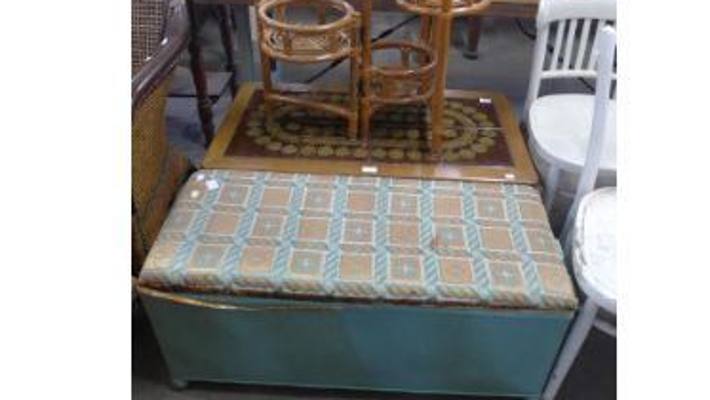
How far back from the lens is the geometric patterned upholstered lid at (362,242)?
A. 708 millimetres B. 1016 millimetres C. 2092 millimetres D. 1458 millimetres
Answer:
D
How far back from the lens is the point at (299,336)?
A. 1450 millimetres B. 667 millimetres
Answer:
A
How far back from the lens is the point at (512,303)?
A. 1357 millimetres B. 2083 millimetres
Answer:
A
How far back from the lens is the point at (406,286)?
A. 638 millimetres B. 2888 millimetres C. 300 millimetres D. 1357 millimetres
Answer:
D
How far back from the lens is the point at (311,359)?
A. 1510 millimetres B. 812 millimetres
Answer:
A
